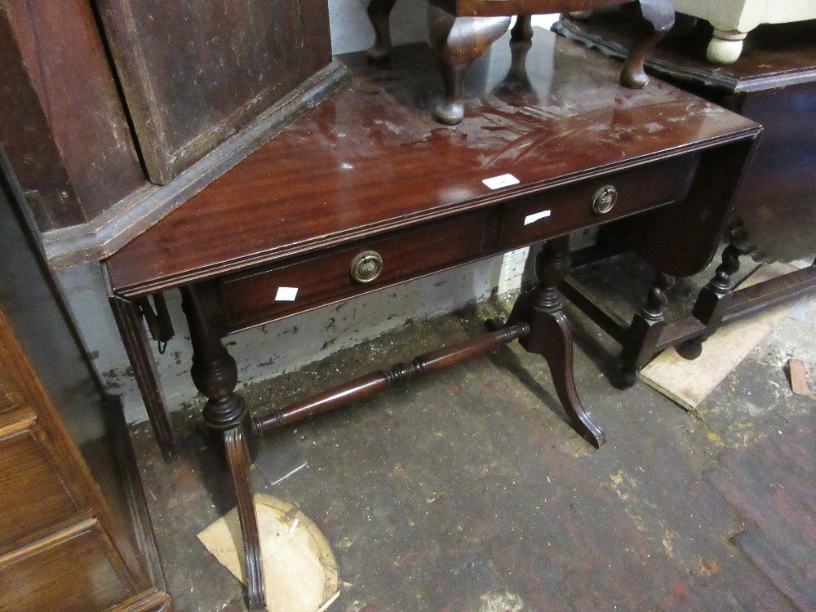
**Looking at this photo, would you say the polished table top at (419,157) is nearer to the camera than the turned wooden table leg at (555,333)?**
Yes.

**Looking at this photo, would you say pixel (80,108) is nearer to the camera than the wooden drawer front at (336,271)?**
Yes.

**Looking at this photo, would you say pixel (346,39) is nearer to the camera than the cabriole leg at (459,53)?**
No.

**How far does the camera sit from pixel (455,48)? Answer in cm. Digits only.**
107.7

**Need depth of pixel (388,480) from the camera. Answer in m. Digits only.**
1.478

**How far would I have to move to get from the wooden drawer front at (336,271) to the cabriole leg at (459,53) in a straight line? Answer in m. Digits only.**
0.361

